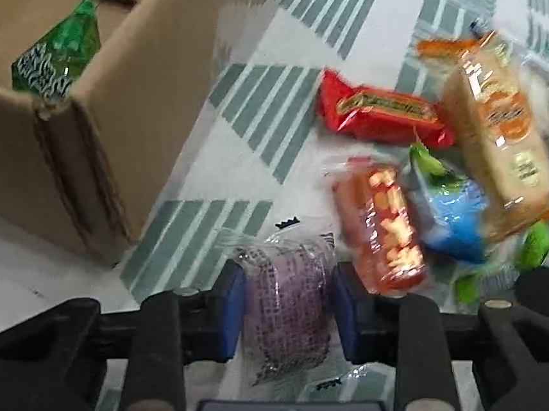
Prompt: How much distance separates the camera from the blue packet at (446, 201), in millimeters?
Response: 178 millimeters

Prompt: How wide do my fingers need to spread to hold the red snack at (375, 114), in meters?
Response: 0.024 meters

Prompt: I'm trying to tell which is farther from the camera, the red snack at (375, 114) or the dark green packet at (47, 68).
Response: the red snack

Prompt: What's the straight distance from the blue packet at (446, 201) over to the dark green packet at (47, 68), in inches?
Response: 6.1 inches

